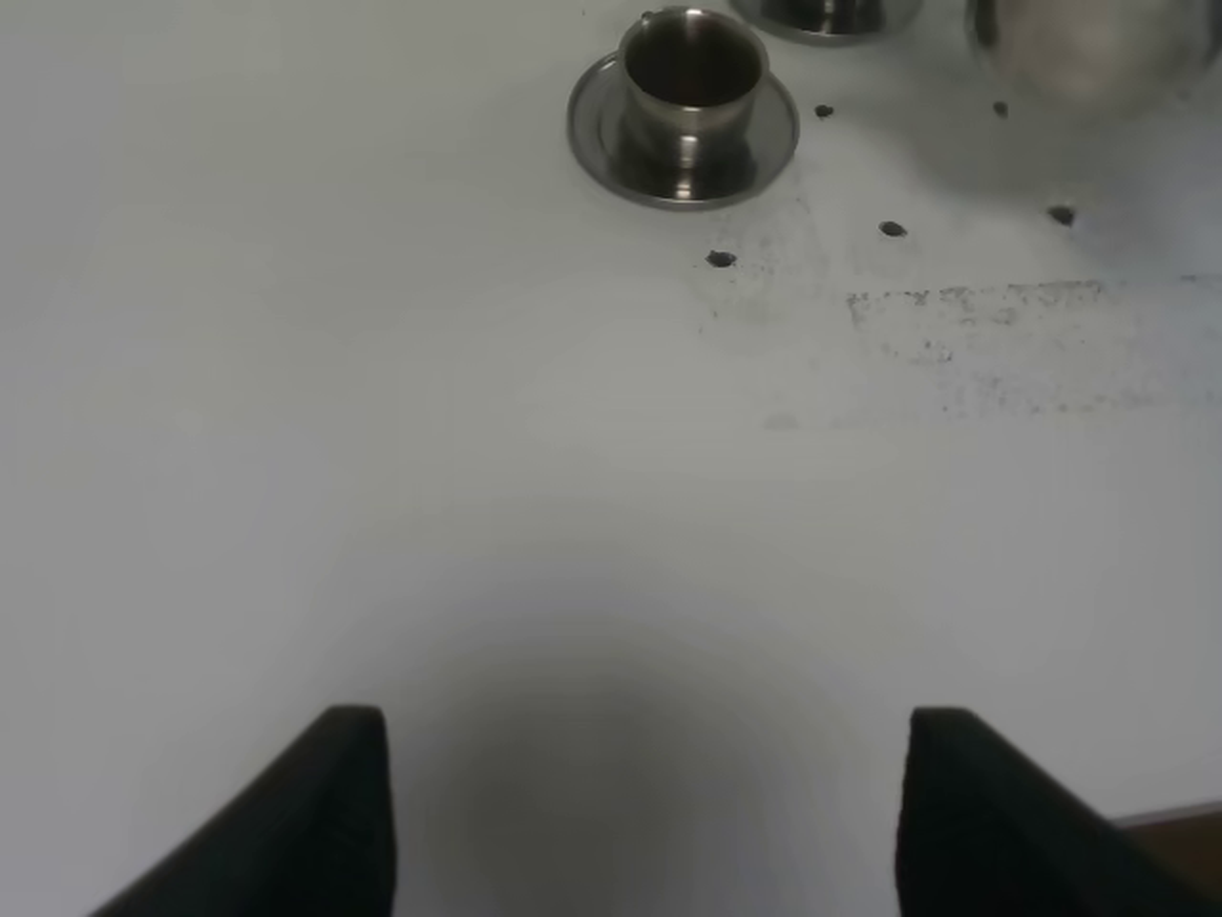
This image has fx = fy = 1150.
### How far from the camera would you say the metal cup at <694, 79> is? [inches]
18.0 in

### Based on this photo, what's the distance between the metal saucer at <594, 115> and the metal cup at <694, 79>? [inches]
1.7 in

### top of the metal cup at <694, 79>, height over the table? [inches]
1.6 in

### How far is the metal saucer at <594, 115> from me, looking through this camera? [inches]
18.6 in

